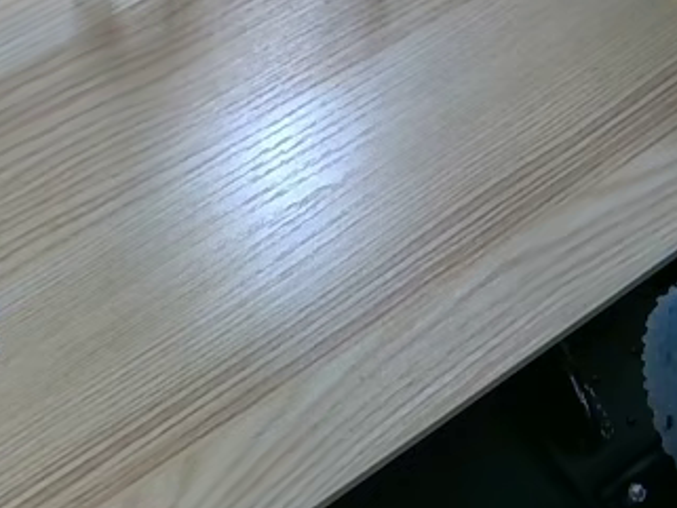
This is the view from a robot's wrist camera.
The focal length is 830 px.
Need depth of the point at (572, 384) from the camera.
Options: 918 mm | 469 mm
469 mm
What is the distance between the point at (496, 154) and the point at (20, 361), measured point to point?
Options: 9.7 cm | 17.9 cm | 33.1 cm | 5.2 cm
17.9 cm
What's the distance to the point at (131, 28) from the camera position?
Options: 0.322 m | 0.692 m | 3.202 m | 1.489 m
0.322 m
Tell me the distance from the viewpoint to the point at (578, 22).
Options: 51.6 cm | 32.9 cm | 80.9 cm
32.9 cm
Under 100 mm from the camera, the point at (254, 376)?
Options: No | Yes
No
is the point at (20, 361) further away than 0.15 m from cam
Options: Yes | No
Yes
